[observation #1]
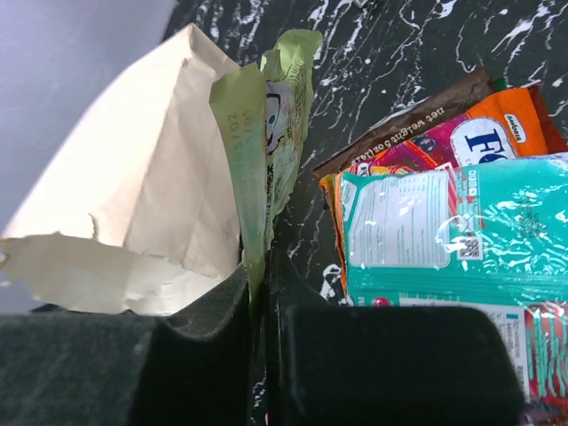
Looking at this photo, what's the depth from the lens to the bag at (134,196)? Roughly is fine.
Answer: 31 centimetres
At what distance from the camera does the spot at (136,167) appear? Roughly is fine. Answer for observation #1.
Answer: 32 centimetres
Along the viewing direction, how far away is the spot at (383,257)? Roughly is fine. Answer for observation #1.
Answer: 21 centimetres
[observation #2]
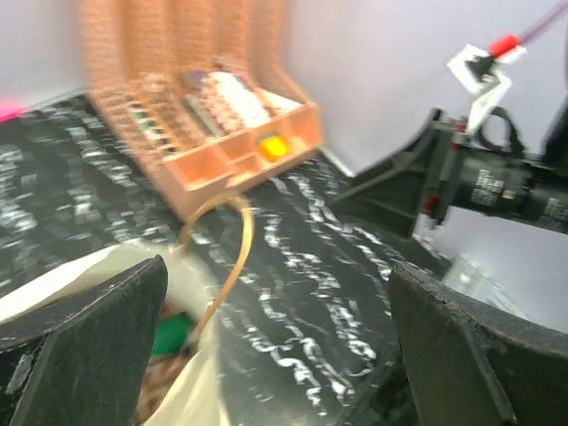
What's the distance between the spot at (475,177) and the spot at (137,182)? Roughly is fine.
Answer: 52 centimetres
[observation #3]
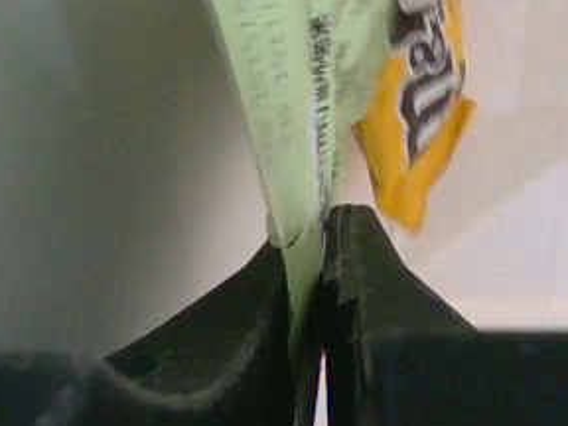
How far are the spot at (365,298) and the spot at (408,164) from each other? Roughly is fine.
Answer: 11 centimetres
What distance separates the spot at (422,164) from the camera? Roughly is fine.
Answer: 21 centimetres
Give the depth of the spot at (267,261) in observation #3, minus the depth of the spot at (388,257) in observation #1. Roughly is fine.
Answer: -9 centimetres
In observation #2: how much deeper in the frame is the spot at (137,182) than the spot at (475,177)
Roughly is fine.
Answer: 32 centimetres
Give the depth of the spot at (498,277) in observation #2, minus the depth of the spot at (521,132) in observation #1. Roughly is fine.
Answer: 55 centimetres
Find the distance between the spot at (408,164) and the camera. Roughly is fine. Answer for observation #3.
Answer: 20 centimetres
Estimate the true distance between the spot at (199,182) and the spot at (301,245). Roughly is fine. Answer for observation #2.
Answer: 21 centimetres
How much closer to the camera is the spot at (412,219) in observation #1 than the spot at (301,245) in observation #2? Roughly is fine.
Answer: 49 centimetres
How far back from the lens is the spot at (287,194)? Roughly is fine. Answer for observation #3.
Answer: 11 centimetres
